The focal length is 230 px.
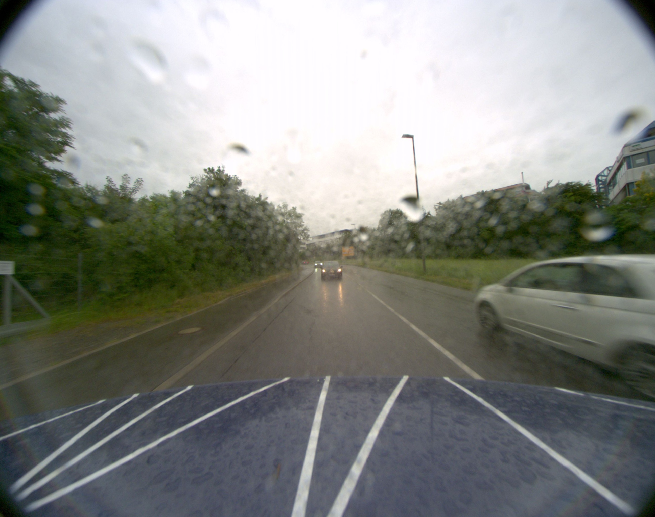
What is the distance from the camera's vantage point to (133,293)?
8182 mm

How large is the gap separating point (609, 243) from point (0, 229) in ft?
127

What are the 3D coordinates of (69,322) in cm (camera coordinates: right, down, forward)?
(-700, 166, 622)

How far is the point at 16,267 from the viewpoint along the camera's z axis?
24.8 feet

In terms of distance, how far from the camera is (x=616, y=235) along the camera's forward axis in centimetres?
1927

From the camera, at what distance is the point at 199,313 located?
26.2ft

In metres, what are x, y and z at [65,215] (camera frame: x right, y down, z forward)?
(-12.40, -2.13, 10.85)

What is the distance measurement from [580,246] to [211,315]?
111ft

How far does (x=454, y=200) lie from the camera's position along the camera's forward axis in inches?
1364

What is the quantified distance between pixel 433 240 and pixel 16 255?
154ft

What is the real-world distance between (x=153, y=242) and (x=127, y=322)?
394cm

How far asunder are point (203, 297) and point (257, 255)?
800cm

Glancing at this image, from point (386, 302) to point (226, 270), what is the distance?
29.8 ft

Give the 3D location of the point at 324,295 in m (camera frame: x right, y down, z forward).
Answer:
(-0.22, 1.61, 10.60)

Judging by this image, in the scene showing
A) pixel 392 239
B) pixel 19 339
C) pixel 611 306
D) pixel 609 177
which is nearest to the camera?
pixel 611 306

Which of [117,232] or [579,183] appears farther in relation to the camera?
[579,183]

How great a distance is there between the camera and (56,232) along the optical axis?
10.5m

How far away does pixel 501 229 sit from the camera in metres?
30.0

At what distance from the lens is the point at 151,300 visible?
319 inches

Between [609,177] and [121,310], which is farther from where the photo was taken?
[609,177]

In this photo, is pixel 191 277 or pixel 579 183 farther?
pixel 579 183

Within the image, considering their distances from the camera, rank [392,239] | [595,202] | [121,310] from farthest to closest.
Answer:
1. [392,239]
2. [595,202]
3. [121,310]

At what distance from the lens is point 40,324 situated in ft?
21.3
